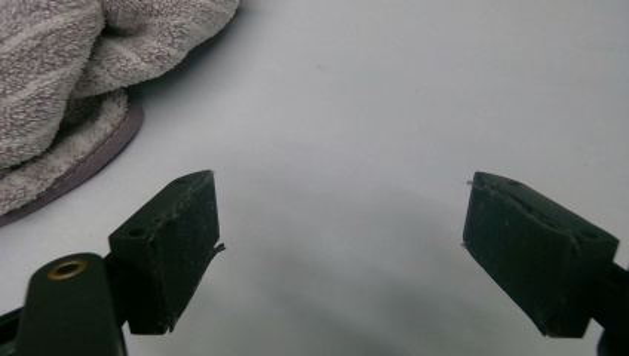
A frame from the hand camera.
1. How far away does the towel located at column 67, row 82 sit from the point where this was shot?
The depth is 12.0 centimetres.
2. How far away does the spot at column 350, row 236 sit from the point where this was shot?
The depth is 13.1 centimetres.
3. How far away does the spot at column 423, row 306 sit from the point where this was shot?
The depth is 11.7 centimetres.
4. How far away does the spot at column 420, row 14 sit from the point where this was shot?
The depth is 22.1 centimetres.
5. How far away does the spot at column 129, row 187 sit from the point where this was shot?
The depth is 14.2 centimetres.
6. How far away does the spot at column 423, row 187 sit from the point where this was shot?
The depth is 14.4 centimetres.
